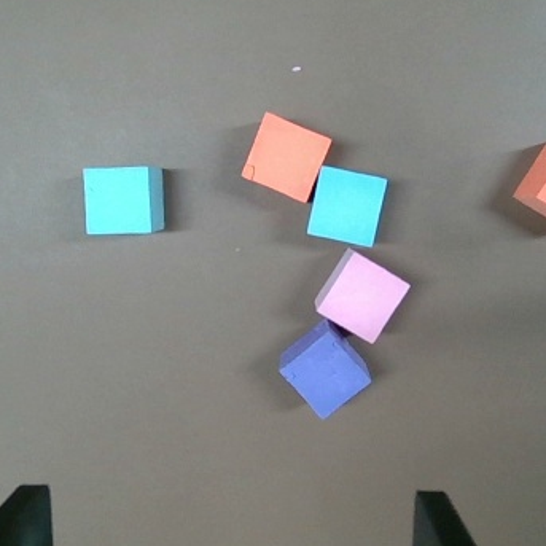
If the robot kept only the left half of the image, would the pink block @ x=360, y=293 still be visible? no
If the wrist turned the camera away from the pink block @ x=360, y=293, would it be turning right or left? left
